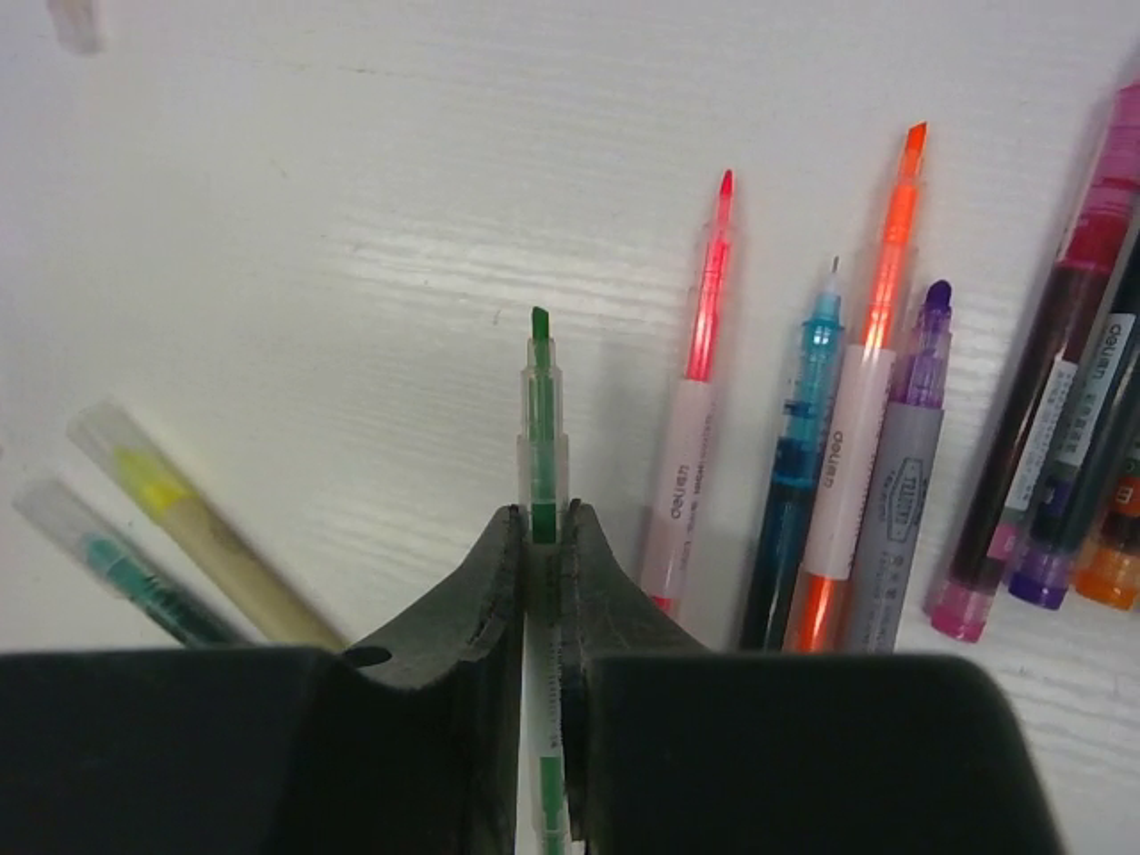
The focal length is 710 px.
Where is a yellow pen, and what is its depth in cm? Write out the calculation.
Pixel: (104, 431)
Edges: (189, 553), (222, 521)
Size in pixels = √((222 - 189)² + (553 - 521)²) = 46 px
Real size ≈ 1.2 cm
Depth = focal length × real size / size in pixels = 710 × 1.2 / 46 = 18.5 cm
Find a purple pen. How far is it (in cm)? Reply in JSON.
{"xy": [912, 423], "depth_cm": 14.1}
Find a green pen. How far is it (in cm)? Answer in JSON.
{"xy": [540, 440], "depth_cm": 13.6}
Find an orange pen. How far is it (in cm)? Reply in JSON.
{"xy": [868, 360], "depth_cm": 14.2}
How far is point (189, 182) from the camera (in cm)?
19.0
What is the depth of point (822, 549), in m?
0.147
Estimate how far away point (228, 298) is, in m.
0.189
